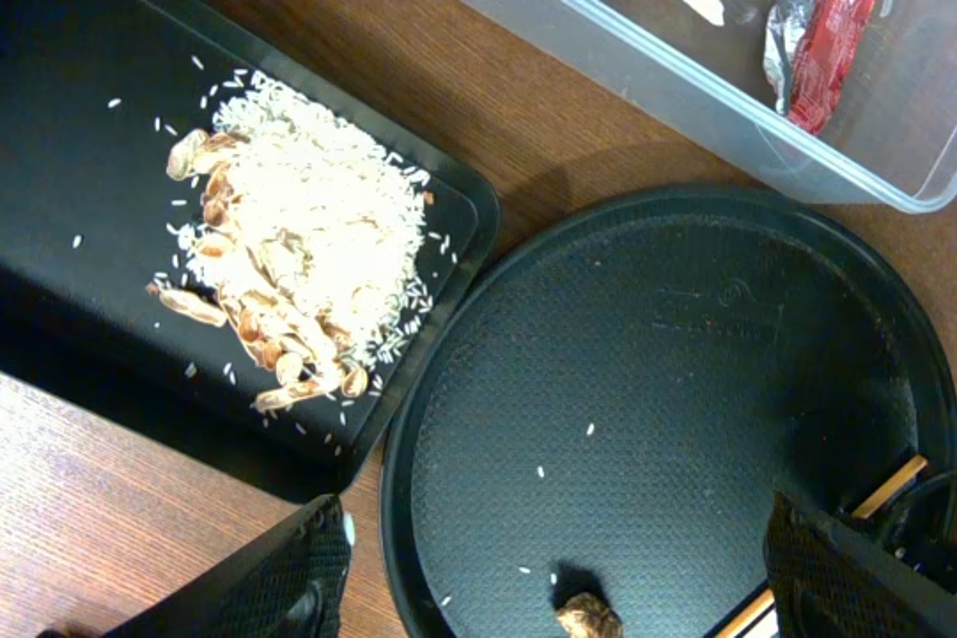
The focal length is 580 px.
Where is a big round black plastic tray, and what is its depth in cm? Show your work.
Pixel: (702, 463)
Edges: (392, 592), (882, 259)
Size in pixels = √((882 − 392)² + (592 − 259)²) = 592 px
True size ≈ 34.9 cm
Depth = focal length × true size ÷ size in pixels = 580 × 34.9 ÷ 592 = 34.2 cm
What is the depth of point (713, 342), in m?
0.349
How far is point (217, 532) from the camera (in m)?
0.315
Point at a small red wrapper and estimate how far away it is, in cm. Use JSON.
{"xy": [821, 55], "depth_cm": 31.3}
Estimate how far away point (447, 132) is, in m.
0.313
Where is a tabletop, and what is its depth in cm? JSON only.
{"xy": [100, 497], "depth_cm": 30.2}
